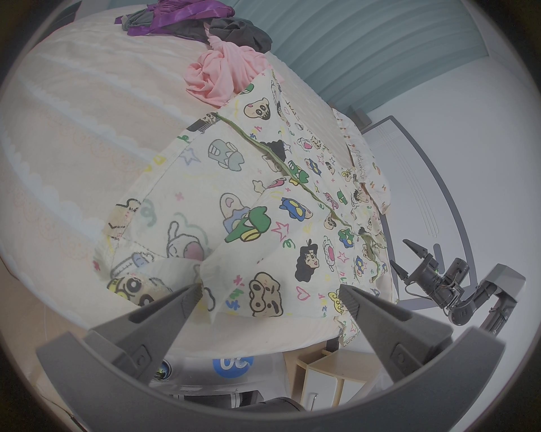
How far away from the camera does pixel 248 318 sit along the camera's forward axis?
0.12m

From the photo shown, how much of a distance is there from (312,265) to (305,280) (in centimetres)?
2.8

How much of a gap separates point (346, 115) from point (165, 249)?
6.189ft

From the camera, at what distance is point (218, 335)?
97mm

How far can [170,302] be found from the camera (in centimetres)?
6.2

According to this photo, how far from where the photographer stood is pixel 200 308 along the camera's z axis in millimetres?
96

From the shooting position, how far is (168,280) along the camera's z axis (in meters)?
0.09

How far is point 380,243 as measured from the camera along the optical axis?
41.5 centimetres

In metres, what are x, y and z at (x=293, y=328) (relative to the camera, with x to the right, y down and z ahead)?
(0.028, 0.133, 0.144)

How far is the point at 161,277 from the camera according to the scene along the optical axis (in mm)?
83

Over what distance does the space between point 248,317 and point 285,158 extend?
0.21m

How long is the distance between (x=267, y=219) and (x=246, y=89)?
22.0 centimetres

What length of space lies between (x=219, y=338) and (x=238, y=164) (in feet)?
0.59

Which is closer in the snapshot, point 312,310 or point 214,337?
point 214,337

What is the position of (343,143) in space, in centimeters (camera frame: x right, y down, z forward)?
(39.2, -38.7, 67.2)

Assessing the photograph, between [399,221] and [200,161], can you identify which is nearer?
[200,161]

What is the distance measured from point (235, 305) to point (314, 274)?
0.419ft

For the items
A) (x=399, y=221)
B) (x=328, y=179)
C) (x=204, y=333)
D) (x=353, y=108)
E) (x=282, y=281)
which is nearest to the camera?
(x=204, y=333)

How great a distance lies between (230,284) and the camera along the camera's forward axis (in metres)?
0.11

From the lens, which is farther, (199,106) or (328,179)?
(328,179)

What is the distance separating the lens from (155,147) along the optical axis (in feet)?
0.35

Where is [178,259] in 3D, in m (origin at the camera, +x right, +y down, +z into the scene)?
(-0.067, 0.032, 0.094)

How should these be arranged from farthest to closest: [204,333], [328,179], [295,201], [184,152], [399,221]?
[399,221] → [328,179] → [295,201] → [184,152] → [204,333]
